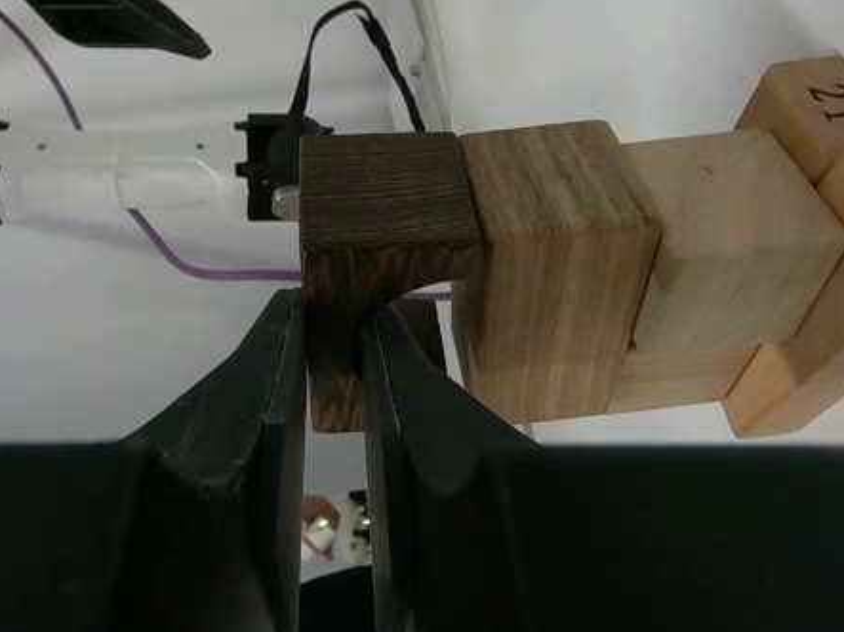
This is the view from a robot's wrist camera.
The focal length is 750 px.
With the photo rotated by one half turn, is the mid-brown block @ (549, 301) to the left or right of the dark brown notched block @ (389, 216)?
a: left
b: right
a: left
An arrow in the image starts at the dark brown notched block @ (389, 216) and ends at the mid-brown block @ (549, 301). Ignoring vertical movement, which way does it point, right or left?
a: left
b: right
b: right
